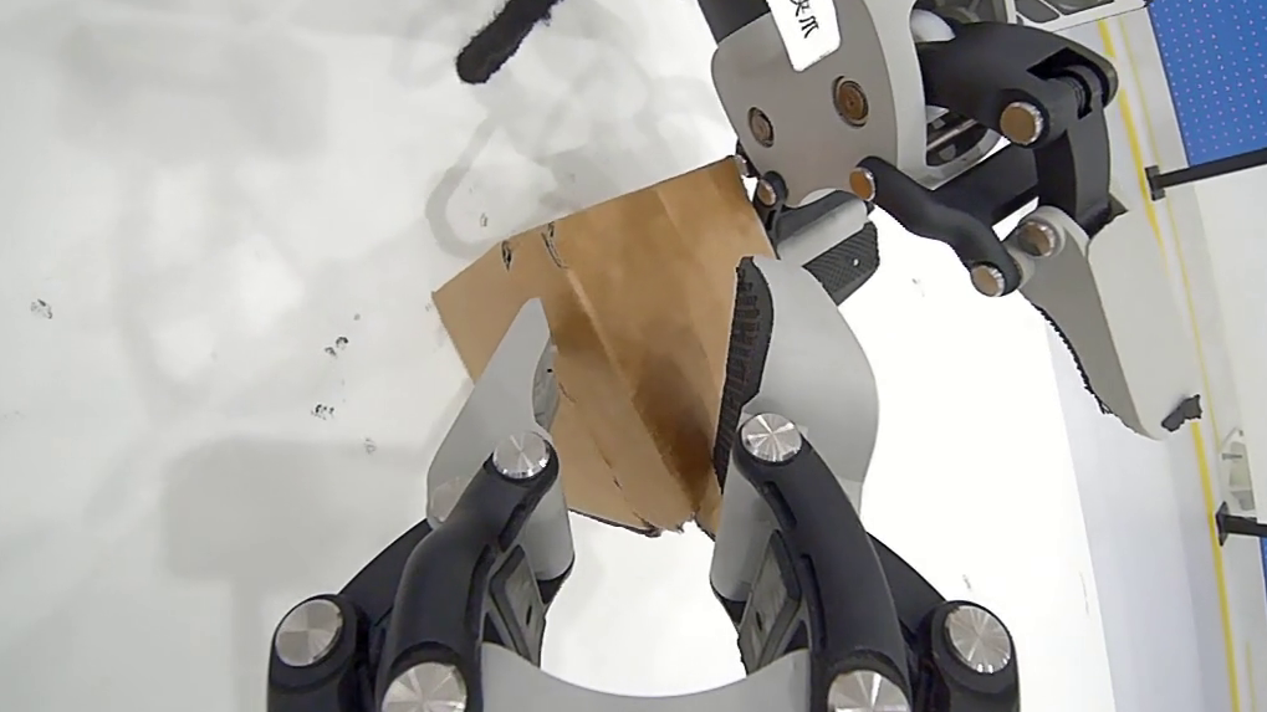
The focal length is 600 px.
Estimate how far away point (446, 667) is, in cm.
6.0
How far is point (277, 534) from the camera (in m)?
0.173
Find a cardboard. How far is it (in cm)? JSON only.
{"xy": [633, 278], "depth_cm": 14.8}
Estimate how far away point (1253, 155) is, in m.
1.966
